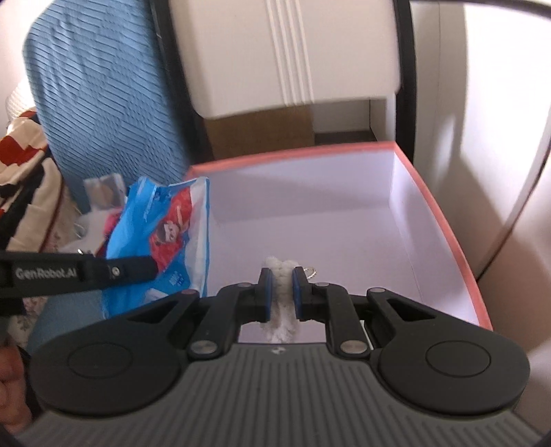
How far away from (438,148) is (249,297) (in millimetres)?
540

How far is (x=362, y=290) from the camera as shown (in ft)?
0.98

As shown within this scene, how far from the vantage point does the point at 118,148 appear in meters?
0.38

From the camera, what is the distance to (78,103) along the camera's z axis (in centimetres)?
32.5

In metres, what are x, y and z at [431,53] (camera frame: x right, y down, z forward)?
(0.328, -0.343, 0.404)

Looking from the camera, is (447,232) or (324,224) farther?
(324,224)

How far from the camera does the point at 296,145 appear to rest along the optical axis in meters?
0.87

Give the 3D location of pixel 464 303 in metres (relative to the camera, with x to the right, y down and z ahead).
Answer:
(0.157, 0.080, 0.166)

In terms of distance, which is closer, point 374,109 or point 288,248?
point 288,248

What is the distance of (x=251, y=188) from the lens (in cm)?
38.4

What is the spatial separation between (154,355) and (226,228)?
0.38 metres

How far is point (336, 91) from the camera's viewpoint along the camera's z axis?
0.31 metres

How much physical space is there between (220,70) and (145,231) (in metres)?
0.24

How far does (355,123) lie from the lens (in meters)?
1.26

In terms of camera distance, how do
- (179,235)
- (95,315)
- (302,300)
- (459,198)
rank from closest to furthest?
(302,300) < (179,235) < (95,315) < (459,198)

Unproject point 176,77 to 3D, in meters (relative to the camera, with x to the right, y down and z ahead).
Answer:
(-0.145, -0.185, 0.299)

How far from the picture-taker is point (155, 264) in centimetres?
16.0

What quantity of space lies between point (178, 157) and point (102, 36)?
253 millimetres

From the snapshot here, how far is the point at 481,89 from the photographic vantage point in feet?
0.84

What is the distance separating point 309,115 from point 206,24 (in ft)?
1.90

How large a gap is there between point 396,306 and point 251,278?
28.6 cm

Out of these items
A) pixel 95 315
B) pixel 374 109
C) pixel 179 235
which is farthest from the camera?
pixel 374 109
